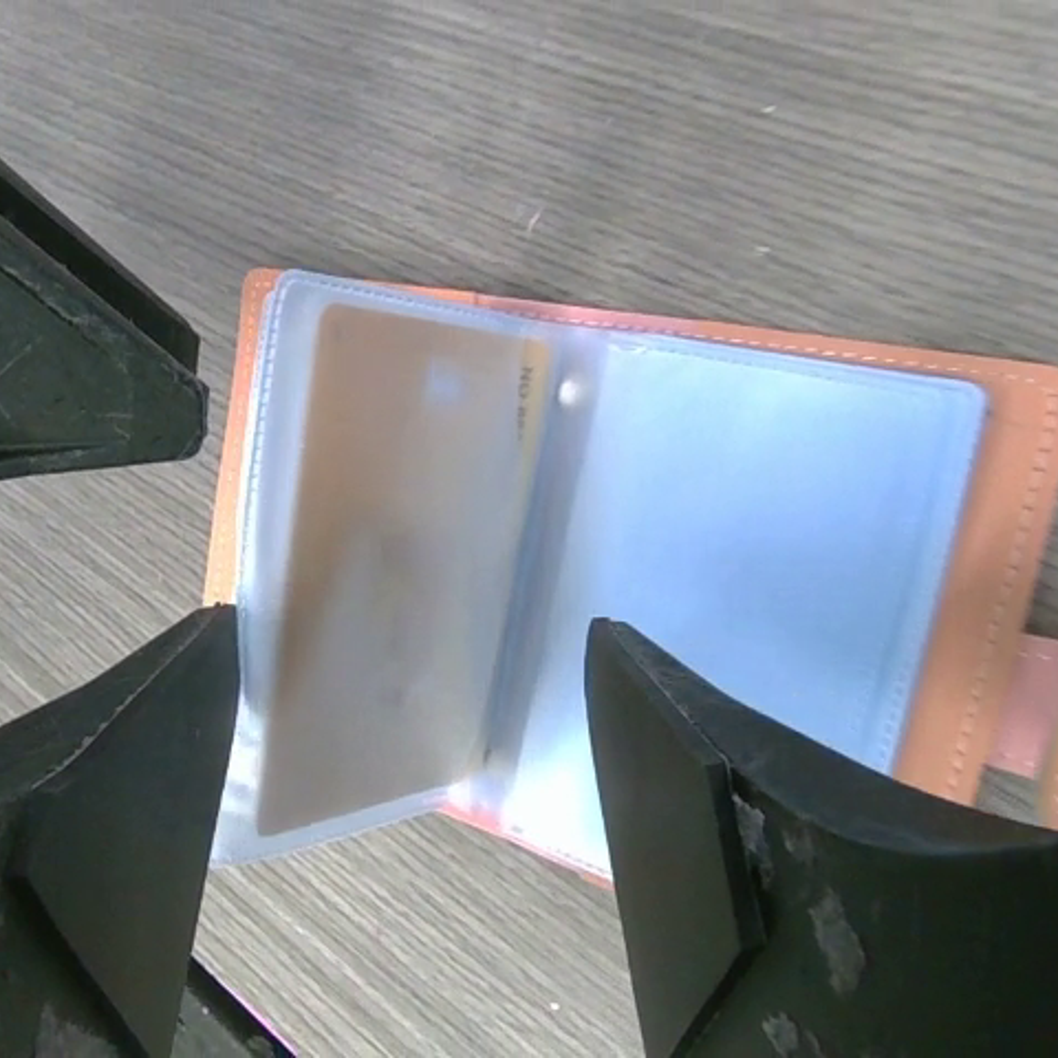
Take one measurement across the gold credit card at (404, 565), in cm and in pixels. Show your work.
Actual size ≈ 8.3 cm
Endpoints: (372, 804), (437, 323)
Size in pixels = √((437 − 372)² + (804 − 323)²) = 485 px
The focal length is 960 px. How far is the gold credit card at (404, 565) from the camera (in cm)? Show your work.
Depth = focal length × actual size / size in pixels = 960 × 8.3 / 485 = 16.4 cm
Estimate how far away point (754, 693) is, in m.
0.162
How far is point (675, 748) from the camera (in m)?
0.095
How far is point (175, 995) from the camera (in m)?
0.115
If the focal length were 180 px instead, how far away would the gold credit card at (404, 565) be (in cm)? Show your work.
Depth = focal length × actual size / size in pixels = 180 × 8.3 / 485 = 3.1 cm
